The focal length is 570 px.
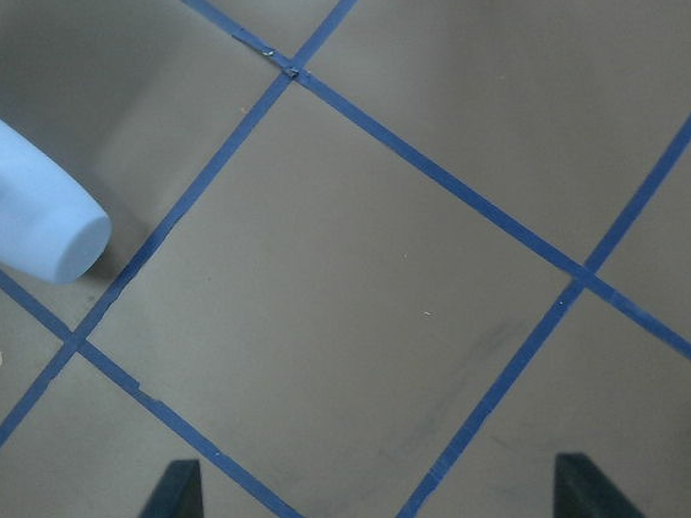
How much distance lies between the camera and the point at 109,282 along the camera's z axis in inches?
15.17

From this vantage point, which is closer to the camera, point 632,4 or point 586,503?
point 586,503

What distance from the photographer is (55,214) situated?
0.330m

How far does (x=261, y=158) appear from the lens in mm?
392

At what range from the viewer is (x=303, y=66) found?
0.398 meters

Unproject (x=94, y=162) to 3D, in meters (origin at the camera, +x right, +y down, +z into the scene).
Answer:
(-0.176, -0.068, 0.396)

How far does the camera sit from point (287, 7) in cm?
40.4

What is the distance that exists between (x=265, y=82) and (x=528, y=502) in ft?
1.078

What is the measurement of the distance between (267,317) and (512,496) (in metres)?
0.194

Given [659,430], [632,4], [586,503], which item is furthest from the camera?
[632,4]

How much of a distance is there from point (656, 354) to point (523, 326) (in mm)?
85

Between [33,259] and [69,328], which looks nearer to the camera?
[33,259]

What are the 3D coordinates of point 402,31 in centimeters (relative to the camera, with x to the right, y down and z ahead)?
(4.0, -15.9, 39.9)

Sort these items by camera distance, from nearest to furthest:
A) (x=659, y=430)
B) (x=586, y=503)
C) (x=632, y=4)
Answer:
(x=586, y=503)
(x=659, y=430)
(x=632, y=4)

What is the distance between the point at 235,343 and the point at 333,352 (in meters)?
0.066

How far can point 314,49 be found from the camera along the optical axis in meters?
0.399

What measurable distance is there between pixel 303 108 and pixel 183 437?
0.237 metres

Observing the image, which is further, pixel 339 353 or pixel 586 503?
pixel 339 353

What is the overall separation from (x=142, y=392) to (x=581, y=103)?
0.353 meters

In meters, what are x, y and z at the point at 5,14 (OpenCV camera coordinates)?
(-0.250, -0.180, 0.412)

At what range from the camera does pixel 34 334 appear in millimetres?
382

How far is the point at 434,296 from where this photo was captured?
1.236ft

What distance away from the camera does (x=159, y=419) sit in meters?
0.373
